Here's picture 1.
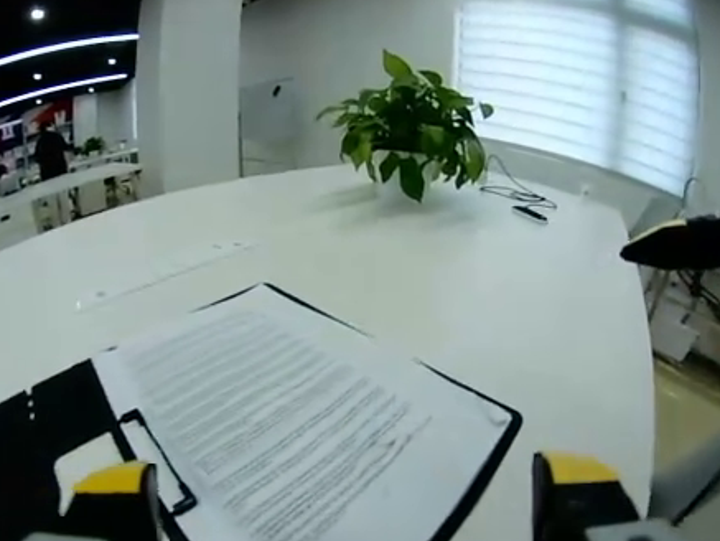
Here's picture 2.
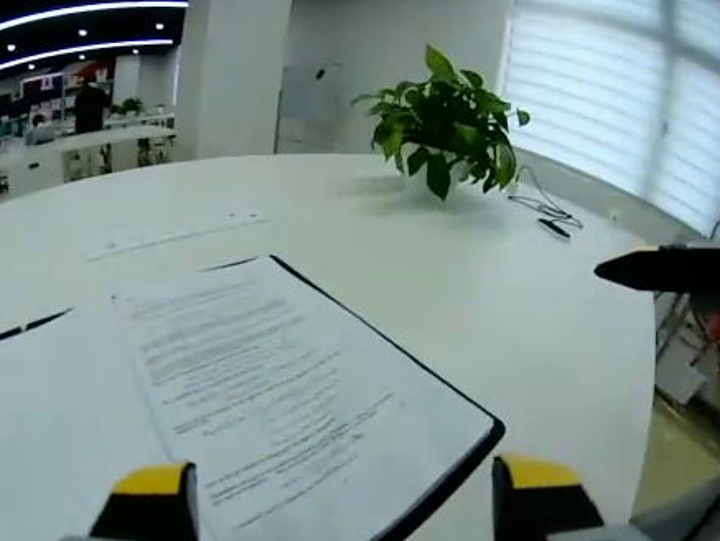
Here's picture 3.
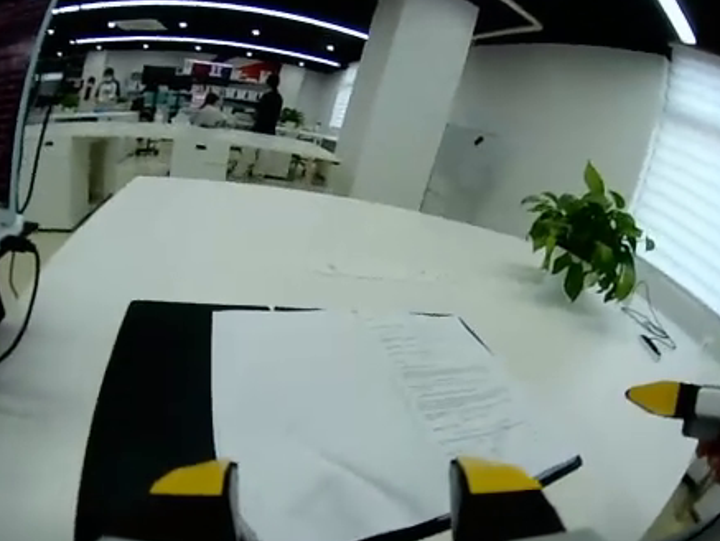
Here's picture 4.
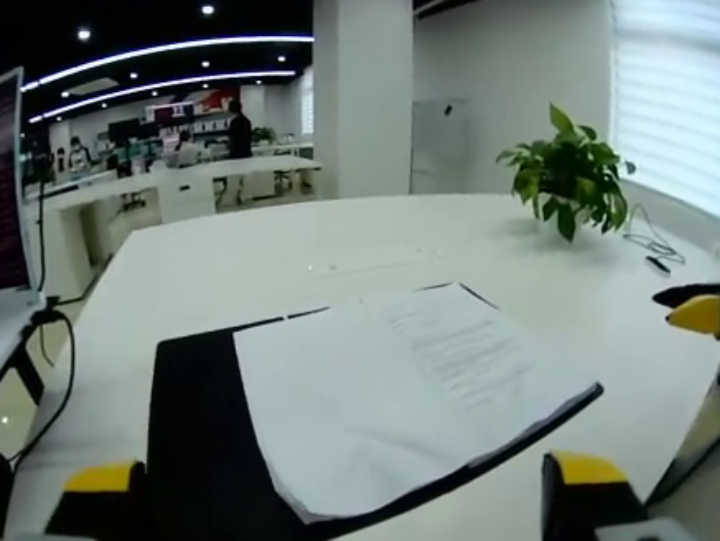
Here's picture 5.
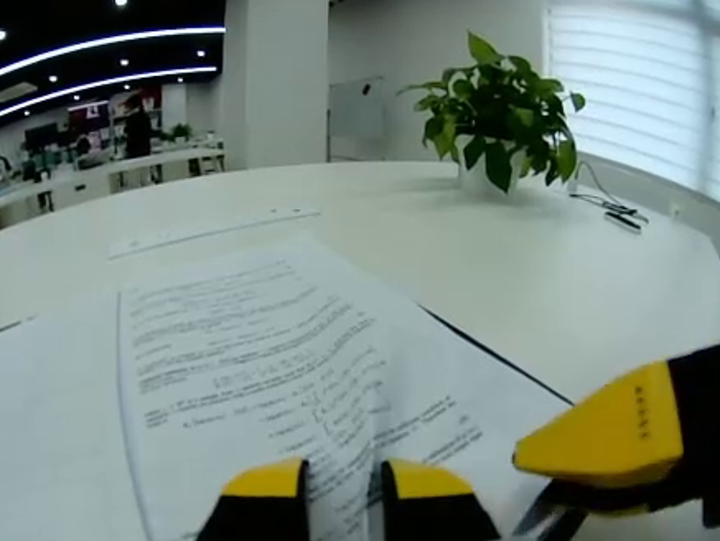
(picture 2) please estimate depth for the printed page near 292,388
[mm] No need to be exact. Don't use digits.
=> Two hundred sixteen millimetres
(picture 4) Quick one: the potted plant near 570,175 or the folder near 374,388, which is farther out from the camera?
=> The potted plant
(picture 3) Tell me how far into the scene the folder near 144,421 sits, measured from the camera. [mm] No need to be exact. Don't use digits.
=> Two hundred twenty-five millimetres
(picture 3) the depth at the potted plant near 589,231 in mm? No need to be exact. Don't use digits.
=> Seven hundred seventy-four millimetres
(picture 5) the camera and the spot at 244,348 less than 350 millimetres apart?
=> Yes
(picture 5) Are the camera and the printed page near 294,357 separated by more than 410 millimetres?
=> No
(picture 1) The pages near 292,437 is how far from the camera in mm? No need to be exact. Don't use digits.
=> One hundred ninety-seven millimetres
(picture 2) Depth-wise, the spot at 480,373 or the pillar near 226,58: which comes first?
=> The spot at 480,373
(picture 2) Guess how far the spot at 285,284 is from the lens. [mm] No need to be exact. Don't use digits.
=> Three hundred thirty-seven millimetres
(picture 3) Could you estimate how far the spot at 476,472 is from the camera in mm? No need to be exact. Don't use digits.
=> Eighty-nine millimetres
